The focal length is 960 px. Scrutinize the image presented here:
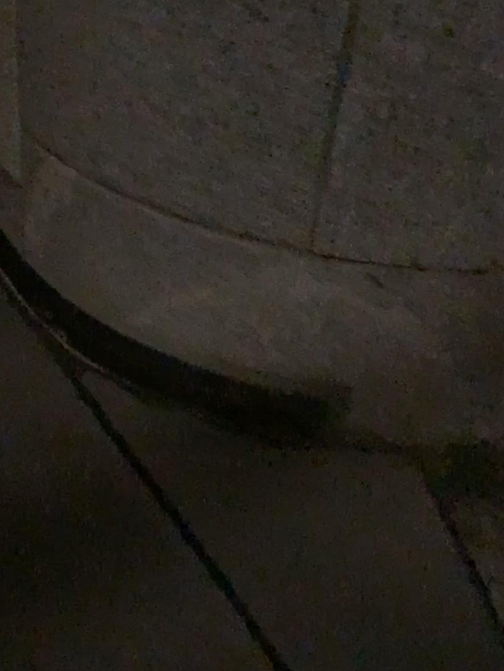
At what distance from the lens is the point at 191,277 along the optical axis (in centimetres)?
177

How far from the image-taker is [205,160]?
162cm

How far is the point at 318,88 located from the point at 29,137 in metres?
0.68

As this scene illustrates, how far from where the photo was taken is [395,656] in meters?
1.57

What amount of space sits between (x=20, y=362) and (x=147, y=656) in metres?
0.74

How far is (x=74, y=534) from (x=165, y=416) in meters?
0.34

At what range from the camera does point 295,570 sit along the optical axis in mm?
1675

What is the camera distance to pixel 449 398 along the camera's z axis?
6.17 ft

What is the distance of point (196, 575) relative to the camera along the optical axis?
165 cm

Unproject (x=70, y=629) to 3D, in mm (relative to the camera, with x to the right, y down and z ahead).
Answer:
(-290, 467, 1537)

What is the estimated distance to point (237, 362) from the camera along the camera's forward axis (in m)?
1.85

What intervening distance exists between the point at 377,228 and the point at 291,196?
15cm

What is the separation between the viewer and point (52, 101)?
1.77 meters

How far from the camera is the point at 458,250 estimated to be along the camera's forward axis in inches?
64.8

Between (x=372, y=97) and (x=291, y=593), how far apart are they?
83cm

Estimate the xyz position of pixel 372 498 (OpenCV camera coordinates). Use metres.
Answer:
(0.23, 0.31, 1.83)

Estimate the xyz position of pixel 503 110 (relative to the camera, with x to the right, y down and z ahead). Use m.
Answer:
(0.39, -0.35, 1.49)
